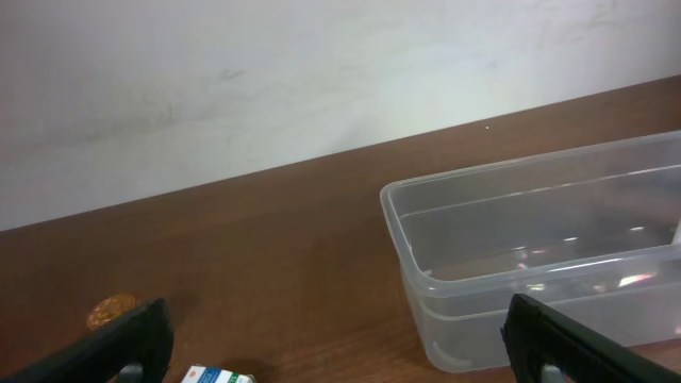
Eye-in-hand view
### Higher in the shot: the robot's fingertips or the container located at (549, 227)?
The container located at (549, 227)

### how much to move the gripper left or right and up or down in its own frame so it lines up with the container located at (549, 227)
0.204 m right, then 0.107 m down

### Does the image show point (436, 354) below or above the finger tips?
Below

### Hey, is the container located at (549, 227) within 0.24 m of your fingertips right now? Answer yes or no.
No

